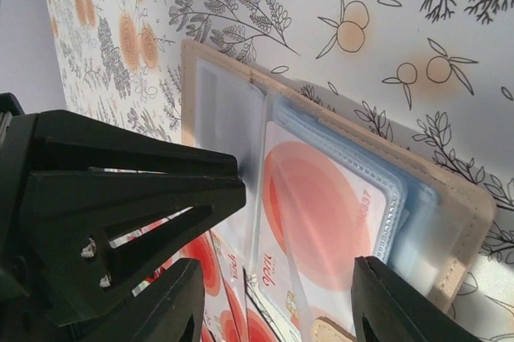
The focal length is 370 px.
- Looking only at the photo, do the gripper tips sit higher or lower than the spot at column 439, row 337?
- higher
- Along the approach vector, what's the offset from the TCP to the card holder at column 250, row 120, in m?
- roughly 0.072 meters
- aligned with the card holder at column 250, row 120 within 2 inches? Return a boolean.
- true
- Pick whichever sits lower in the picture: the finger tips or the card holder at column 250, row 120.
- the finger tips
